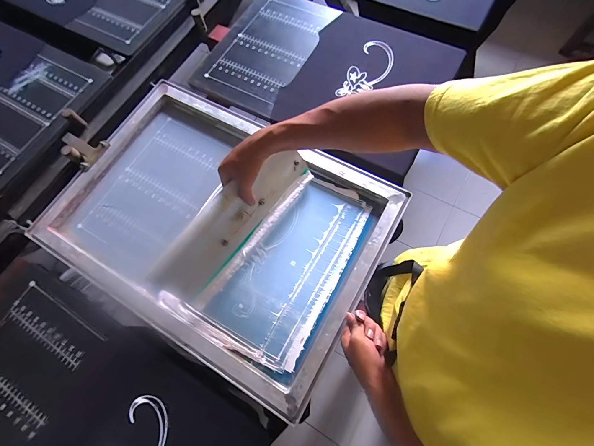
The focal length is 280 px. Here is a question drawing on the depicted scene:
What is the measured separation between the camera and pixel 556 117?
22.0 centimetres

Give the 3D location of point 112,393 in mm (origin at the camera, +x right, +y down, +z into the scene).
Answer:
(-324, 299, 492)

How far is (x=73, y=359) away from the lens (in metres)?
0.516

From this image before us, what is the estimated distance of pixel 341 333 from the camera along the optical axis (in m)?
0.491

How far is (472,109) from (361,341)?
34.4 centimetres

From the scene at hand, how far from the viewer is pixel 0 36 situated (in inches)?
31.96

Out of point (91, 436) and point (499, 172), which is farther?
point (91, 436)

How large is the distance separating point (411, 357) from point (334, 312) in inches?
6.93

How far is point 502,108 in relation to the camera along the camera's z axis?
0.837 feet

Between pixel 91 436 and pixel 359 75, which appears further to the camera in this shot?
pixel 359 75

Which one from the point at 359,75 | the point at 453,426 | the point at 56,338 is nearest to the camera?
the point at 453,426

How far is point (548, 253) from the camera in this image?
211mm

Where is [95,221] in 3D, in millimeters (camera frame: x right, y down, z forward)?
(-437, -3, 613)

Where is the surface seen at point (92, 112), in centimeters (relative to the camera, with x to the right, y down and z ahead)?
(-50.3, -27.1, 69.7)

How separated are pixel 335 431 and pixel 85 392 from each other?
96.7cm

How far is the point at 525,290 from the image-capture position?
0.218m

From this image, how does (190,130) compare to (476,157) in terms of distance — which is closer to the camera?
(476,157)

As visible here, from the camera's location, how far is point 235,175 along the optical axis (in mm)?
478

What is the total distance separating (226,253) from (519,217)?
0.427m

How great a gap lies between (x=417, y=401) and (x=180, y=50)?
91.9 cm

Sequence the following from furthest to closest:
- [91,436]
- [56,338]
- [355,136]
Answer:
[56,338] > [91,436] > [355,136]

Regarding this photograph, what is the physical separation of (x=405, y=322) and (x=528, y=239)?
0.197m

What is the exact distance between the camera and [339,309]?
0.500 metres
